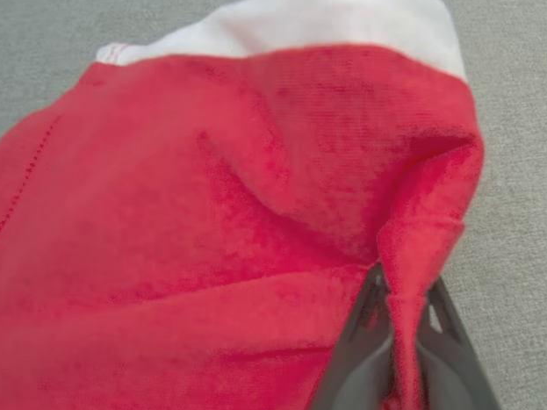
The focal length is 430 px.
**Question:** What distance separates pixel (521, 370) from the camera, in centimetres?
**Answer:** 13.8 cm

**Question:** What distance separates pixel (509, 68) from the camera, in centimetres?
**Answer:** 21.9 cm

**Question:** What distance separates pixel (522, 312) from the camera, in centimetres?
**Answer:** 14.9 cm

**Question:** What distance separates pixel (487, 61) from the camera, in centimetres?
**Answer:** 22.4 cm

**Question:** What distance separates pixel (530, 220) from the camera, in centimetres?
**Answer:** 16.9 cm

